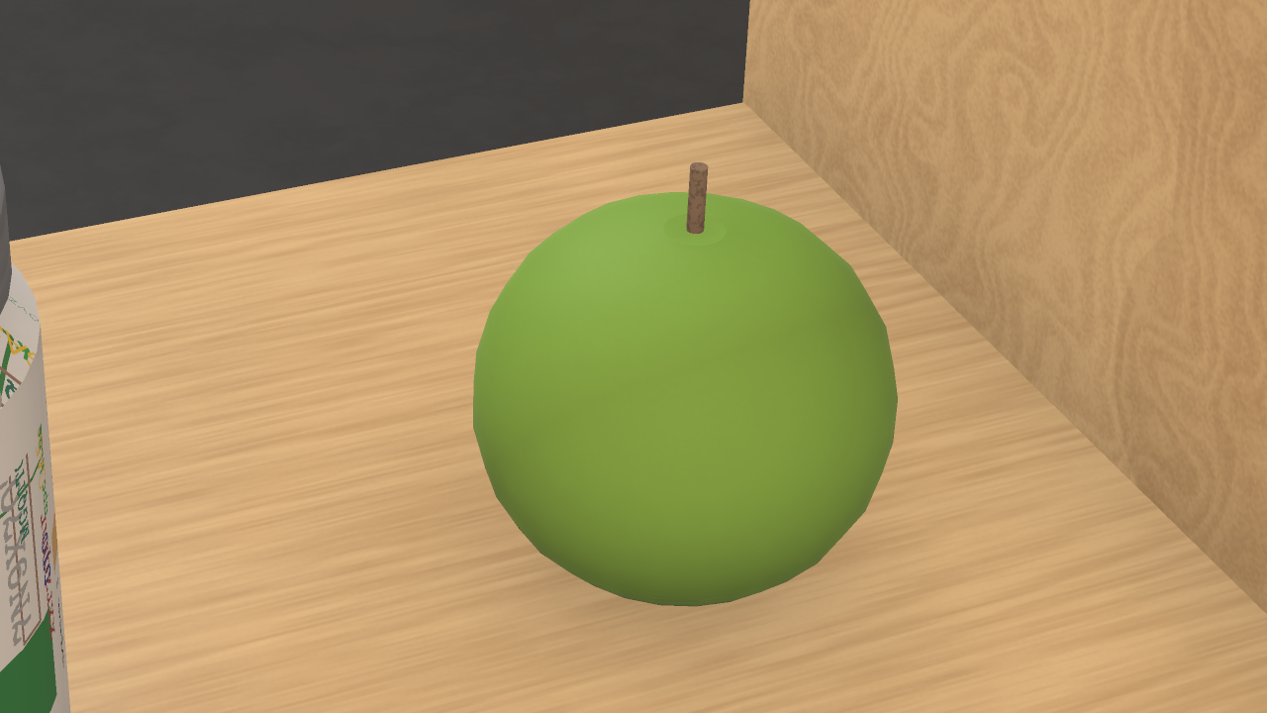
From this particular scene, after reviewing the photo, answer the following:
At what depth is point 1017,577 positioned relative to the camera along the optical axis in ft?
1.47

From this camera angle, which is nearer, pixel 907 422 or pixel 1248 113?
pixel 1248 113

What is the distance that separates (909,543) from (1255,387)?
0.06 meters

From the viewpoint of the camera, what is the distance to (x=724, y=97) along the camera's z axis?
117.8 centimetres

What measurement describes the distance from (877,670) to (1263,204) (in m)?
0.09

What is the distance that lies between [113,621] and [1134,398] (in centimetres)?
16.1

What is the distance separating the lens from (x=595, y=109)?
116.6cm

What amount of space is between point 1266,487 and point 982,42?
0.09 meters

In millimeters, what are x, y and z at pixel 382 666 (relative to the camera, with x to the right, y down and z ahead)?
(-36, 44, 425)

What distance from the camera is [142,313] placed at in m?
0.50

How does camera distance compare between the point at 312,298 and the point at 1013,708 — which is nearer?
the point at 1013,708

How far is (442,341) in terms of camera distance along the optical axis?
1.630 feet

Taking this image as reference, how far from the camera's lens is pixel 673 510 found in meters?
0.41

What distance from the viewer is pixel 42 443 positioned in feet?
1.12

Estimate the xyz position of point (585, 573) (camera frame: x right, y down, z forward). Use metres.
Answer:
(-0.007, 0.031, 0.424)

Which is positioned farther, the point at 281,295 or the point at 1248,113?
the point at 281,295

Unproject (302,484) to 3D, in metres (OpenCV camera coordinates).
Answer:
(-0.051, 0.020, 0.461)

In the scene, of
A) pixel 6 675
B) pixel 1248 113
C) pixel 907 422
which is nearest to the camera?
pixel 6 675

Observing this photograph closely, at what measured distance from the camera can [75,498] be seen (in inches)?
17.92

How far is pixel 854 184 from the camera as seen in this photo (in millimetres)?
537

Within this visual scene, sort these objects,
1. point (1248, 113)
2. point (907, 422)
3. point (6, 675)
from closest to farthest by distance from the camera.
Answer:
1. point (6, 675)
2. point (1248, 113)
3. point (907, 422)

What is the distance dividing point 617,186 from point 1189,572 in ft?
0.46

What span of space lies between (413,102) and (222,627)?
74.7 centimetres
